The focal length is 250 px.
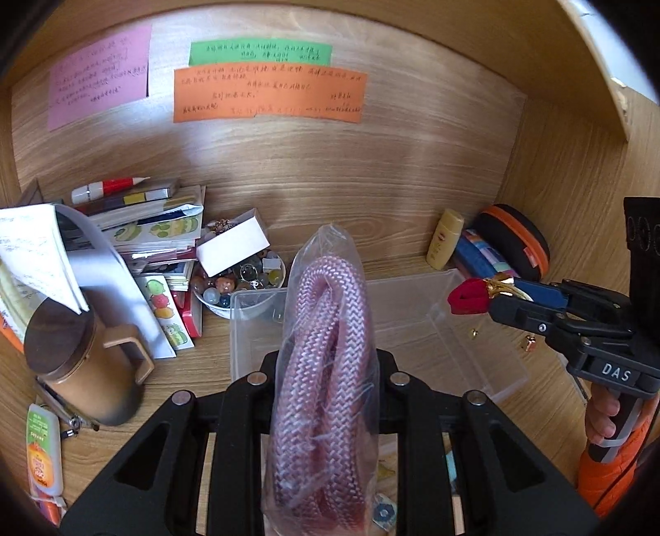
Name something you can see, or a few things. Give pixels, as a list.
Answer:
- brown mug (83, 363)
- clear plastic box (437, 330)

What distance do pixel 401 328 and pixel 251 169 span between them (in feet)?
0.854

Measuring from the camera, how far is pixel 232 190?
0.268m

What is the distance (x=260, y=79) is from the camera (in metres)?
0.197

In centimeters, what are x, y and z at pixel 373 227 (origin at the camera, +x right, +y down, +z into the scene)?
(6.4, -5.9, 36.9)

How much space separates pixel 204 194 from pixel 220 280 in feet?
0.301

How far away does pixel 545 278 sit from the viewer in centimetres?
32.1

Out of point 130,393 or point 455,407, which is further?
point 130,393

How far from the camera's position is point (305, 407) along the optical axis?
6.1 cm

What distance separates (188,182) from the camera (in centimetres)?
24.1

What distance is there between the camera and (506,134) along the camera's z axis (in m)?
0.321

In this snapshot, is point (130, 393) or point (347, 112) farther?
point (347, 112)

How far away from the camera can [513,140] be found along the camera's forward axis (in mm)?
332

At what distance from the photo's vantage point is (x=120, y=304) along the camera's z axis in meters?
0.163

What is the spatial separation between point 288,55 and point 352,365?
273 millimetres

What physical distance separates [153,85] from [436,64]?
1.086ft

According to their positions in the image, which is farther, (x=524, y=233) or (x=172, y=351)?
(x=524, y=233)

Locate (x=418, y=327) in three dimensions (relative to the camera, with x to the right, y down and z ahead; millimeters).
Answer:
(114, 78, 307)
